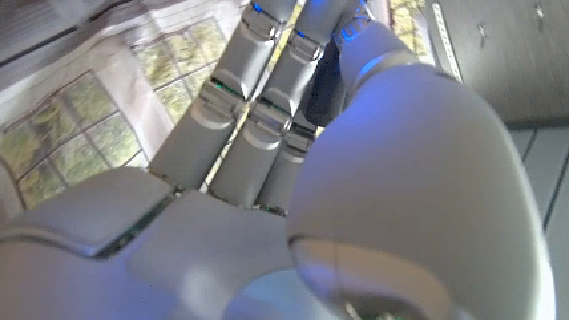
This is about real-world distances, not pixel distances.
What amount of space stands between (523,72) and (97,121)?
6.605 ft

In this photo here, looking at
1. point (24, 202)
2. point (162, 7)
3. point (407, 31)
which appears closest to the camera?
point (24, 202)

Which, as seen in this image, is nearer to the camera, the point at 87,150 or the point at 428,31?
the point at 87,150

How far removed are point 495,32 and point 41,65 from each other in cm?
197.0

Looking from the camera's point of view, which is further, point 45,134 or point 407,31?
point 407,31

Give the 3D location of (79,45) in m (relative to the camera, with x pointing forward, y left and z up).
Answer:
(0.459, 0.315, 0.164)

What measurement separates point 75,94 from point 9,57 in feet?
0.306

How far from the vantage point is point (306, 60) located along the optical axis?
0.376ft

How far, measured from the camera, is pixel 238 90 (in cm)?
10.6

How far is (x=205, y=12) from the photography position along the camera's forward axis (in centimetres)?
53.9

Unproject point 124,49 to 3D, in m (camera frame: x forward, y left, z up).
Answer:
(0.469, 0.252, 0.162)

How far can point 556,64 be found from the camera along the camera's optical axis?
1.477m

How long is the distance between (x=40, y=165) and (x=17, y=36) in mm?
174

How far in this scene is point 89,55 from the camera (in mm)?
456

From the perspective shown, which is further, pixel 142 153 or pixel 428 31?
pixel 428 31

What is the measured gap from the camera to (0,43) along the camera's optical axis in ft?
1.382

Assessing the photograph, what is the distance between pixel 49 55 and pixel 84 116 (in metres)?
0.105

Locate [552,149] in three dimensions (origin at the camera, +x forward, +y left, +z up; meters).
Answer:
(1.503, -1.421, 0.053)

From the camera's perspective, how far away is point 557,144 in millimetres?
1508

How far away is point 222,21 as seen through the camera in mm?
555

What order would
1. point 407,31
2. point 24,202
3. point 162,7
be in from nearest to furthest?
point 24,202 < point 162,7 < point 407,31

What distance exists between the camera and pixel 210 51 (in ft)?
1.763

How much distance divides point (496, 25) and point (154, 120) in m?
1.848
